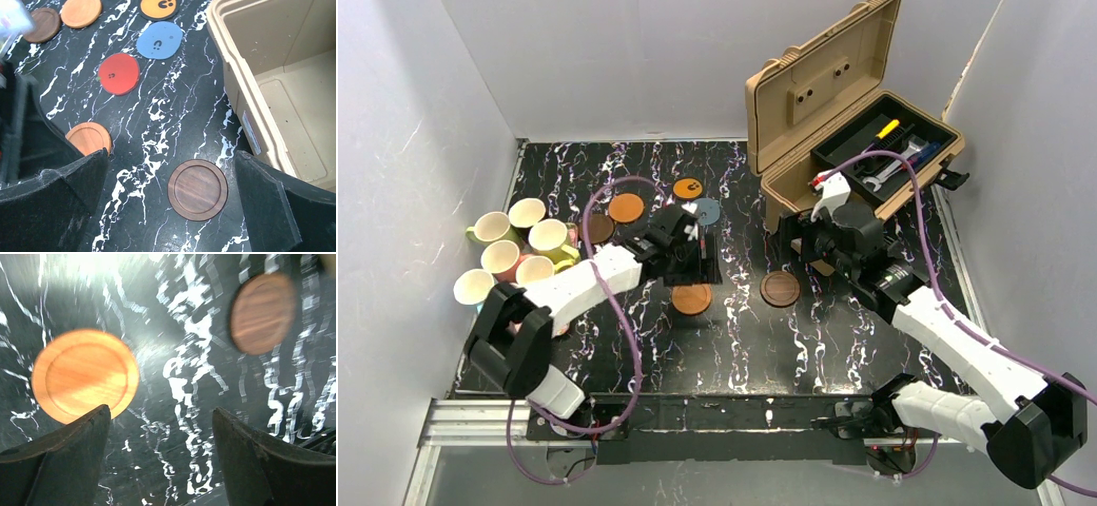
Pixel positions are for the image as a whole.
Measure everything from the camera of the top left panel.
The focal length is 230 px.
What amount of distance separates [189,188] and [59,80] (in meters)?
0.33

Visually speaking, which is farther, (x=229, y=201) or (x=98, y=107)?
(x=98, y=107)

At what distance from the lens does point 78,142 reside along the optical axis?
0.40 meters

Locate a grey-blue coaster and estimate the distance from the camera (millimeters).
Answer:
[160, 40], 434 millimeters

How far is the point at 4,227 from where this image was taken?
0.211 feet

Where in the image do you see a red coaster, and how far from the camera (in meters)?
[118,73], 0.429 meters

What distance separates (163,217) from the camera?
13.31 inches

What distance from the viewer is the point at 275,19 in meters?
0.25

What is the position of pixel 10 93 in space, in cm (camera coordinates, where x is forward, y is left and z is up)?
(21.1, 14.0, 2.9)

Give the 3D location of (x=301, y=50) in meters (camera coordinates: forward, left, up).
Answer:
(0.323, -0.197, 0.112)

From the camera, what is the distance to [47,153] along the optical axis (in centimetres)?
24.4

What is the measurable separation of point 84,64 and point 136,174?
9.66 inches

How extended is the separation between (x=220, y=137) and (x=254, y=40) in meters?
0.15

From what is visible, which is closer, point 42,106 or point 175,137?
point 175,137

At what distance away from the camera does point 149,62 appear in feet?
1.39

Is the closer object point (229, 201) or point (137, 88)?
point (229, 201)

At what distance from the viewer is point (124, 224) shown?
347mm

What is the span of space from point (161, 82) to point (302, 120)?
9.32 inches

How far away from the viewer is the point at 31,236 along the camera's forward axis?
7.5 cm
